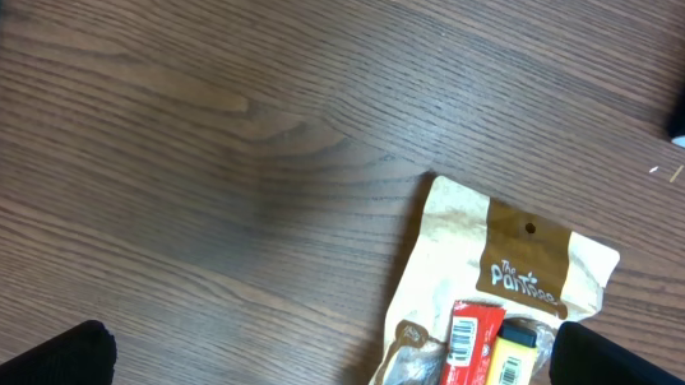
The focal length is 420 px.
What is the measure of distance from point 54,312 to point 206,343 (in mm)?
114

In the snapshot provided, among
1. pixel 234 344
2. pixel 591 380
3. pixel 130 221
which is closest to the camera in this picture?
pixel 591 380

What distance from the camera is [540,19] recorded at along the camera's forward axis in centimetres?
27.1

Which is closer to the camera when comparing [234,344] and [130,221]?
[130,221]

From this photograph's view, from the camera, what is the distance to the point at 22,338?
0.296 m

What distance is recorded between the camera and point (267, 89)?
0.887 ft

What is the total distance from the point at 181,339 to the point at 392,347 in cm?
15.5

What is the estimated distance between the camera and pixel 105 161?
10.78 inches

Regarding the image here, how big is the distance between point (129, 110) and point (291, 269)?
0.505 ft

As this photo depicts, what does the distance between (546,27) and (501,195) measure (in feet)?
0.368

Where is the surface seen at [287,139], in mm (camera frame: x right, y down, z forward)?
(-37, -35, 277)

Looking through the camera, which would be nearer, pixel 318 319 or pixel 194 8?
pixel 194 8

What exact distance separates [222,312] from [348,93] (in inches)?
7.11

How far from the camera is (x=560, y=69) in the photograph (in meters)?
0.277

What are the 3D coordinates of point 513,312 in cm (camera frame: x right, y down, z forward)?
(10.9, 7.7, 26.9)

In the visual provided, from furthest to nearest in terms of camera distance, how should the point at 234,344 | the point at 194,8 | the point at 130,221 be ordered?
the point at 234,344 > the point at 130,221 > the point at 194,8

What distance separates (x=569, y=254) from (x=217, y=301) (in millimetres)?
251

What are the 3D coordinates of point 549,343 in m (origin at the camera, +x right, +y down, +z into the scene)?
(0.045, 0.033, 0.091)

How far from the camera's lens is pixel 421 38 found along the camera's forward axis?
10.61 inches

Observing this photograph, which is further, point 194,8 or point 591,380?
point 194,8

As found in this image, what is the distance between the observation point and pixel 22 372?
66 millimetres

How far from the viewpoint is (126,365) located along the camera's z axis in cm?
30.3

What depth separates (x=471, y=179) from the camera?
0.288m
